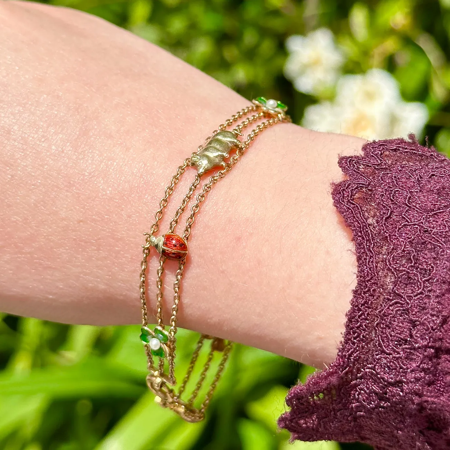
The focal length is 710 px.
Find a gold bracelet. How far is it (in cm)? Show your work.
Position in the image: (179, 252)
Opposite edges: (159, 403), (256, 99)
Size in pixels = sqrt((256 - 159)^2 + (403 - 99)^2) = 319 px
Actual size ≈ 6.9 cm
Distance = focal length * actual size / size in pixels = 710 * 6.9 / 319 = 15.4 cm
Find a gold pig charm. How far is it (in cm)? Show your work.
Position in the image: (215, 151)
Opposite edges: (196, 167), (234, 135)
Size in pixels = sqrt((234 - 196)^2 + (167 - 135)^2) = 50 px
Actual size ≈ 1.1 cm
Distance = focal length * actual size / size in pixels = 710 * 1.1 / 50 = 15.6 cm
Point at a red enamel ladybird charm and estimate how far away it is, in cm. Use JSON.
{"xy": [170, 246], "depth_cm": 14.4}
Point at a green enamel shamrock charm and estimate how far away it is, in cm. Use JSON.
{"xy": [271, 105], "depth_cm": 17.0}
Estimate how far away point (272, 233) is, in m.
0.148
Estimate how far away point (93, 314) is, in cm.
16.0
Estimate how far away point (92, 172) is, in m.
0.152
